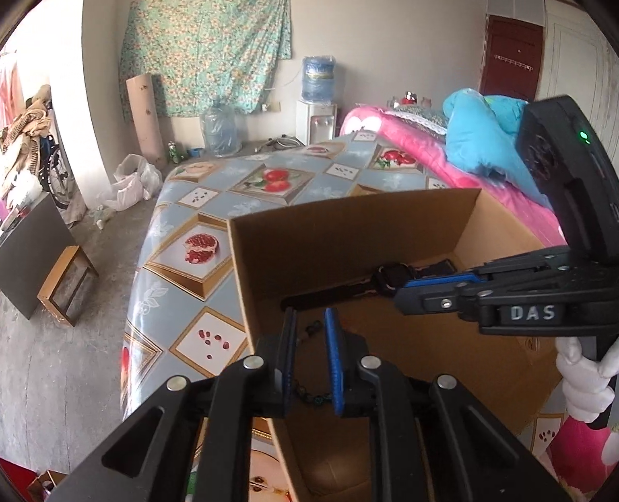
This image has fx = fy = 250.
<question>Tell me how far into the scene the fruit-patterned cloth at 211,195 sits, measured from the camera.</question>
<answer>16.6in</answer>
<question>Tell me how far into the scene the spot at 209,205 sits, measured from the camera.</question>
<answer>15.6in</answer>
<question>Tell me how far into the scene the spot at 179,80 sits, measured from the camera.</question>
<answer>53.5in</answer>
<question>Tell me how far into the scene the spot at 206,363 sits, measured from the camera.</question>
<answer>8.1in</answer>
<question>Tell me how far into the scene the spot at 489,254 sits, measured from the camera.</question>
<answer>10.2in</answer>
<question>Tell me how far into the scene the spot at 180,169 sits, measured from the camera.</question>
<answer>20.1in</answer>
